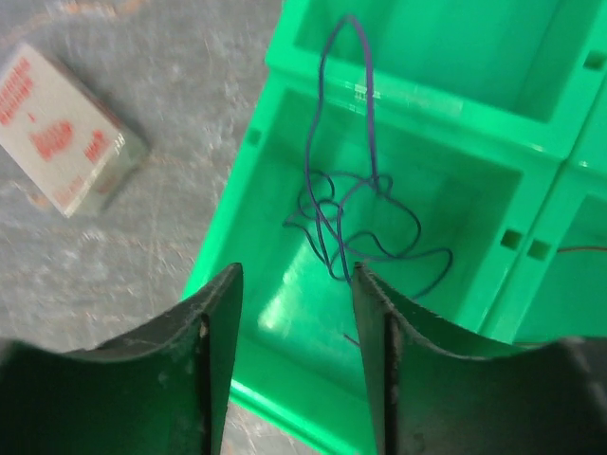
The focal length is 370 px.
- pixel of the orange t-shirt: not in view
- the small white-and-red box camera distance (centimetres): 24.8
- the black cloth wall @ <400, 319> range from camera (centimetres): no black cloth wall in this image
